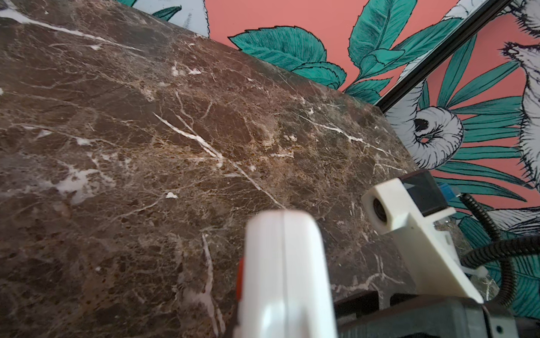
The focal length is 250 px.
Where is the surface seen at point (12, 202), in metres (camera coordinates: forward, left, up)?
(0.157, 0.155, -0.019)

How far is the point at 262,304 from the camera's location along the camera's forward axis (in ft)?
0.224

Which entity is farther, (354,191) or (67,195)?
(354,191)

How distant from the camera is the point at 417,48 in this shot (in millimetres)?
654

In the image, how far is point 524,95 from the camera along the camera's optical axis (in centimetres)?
55.7

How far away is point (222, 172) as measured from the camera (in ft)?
0.865

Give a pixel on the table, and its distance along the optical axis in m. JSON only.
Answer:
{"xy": [80, 143], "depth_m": 0.198}

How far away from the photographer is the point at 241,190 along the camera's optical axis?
26.5 centimetres

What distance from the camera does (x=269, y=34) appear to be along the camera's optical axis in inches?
18.56

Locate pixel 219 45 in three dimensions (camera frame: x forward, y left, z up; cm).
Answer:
(39.5, 7.9, 18.1)

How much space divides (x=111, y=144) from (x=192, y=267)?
0.379 ft

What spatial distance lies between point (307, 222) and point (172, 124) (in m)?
0.218

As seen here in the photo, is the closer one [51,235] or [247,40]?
[51,235]

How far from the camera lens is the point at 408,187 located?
0.173 metres

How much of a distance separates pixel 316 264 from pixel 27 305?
0.161 m

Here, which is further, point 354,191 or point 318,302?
point 354,191

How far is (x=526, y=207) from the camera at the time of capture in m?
0.548

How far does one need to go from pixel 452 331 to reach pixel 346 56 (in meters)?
0.586
